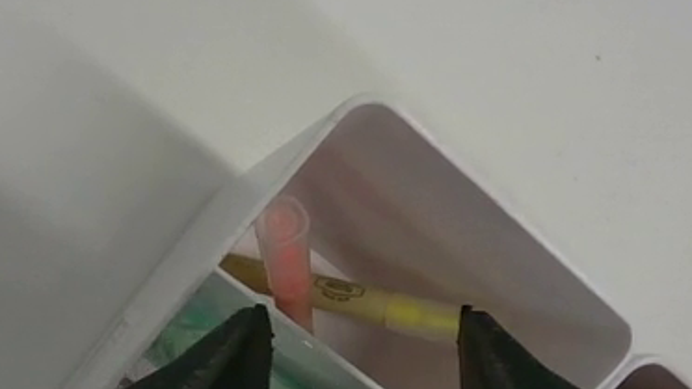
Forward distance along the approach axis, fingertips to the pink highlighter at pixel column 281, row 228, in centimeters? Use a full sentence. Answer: The along-axis distance from the fingertips to the pink highlighter at pixel column 281, row 228 works out to 3 centimeters.
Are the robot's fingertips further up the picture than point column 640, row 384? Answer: Yes.
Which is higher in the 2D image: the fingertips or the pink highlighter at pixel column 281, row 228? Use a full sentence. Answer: In the 2D image, the pink highlighter at pixel column 281, row 228 appears higher than the fingertips.
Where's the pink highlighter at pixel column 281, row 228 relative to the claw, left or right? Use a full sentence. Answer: For alignment with the pink highlighter at pixel column 281, row 228, the direction of travel is left.
